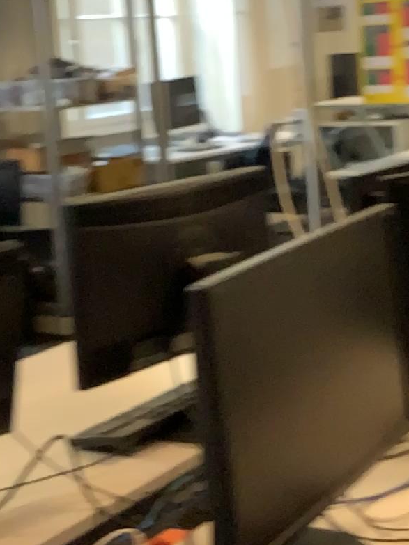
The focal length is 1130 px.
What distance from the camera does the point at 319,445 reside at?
1.56 meters

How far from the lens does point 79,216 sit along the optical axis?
2079mm

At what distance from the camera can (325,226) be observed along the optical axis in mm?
1592

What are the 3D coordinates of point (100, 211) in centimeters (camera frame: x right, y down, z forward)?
(-19, -12, 210)

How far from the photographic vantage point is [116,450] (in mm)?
2168

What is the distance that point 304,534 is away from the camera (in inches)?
67.1

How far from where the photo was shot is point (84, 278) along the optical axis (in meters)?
2.10

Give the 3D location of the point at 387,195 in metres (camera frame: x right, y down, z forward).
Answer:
(0.30, -0.13, 1.84)

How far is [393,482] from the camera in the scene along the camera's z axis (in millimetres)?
1900

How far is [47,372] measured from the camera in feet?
7.22

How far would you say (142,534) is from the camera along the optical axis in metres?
1.83
